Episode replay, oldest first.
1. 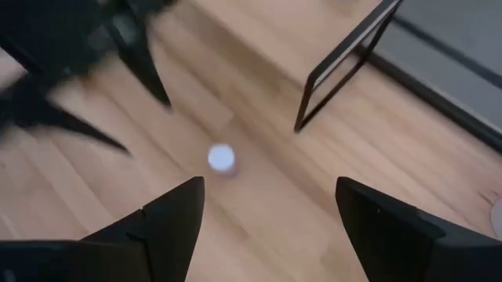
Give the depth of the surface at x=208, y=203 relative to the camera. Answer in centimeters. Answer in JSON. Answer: {"value_cm": 42.9}
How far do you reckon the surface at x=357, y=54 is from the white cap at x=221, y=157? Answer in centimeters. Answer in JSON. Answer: {"value_cm": 34.3}
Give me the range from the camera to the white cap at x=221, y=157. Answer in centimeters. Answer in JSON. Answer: {"value_cm": 37.2}
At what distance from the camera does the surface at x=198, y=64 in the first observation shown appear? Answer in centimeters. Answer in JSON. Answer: {"value_cm": 51.4}
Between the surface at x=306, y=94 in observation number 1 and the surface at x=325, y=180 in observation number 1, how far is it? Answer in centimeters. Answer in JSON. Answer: {"value_cm": 17.3}
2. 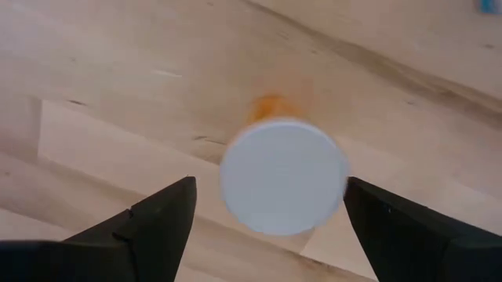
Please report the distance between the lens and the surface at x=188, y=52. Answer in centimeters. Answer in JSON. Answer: {"value_cm": 13.8}
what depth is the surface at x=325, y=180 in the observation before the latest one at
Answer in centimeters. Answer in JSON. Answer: {"value_cm": 43.1}
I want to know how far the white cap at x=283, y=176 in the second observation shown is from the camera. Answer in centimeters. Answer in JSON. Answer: {"value_cm": 8.6}
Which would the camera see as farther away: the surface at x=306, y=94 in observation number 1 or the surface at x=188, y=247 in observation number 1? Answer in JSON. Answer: {"value": "surface at x=306, y=94 in observation number 1"}
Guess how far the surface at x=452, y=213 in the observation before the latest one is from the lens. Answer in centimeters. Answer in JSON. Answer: {"value_cm": 40.4}
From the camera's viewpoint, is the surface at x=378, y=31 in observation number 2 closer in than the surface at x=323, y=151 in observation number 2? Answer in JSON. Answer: {"value": false}
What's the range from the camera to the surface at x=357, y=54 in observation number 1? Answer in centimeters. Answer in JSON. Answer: {"value_cm": 49.8}
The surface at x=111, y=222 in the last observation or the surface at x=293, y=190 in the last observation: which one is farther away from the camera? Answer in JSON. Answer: {"value": "surface at x=293, y=190 in the last observation"}
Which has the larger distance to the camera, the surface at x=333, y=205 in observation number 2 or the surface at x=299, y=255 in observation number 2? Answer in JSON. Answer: {"value": "surface at x=299, y=255 in observation number 2"}
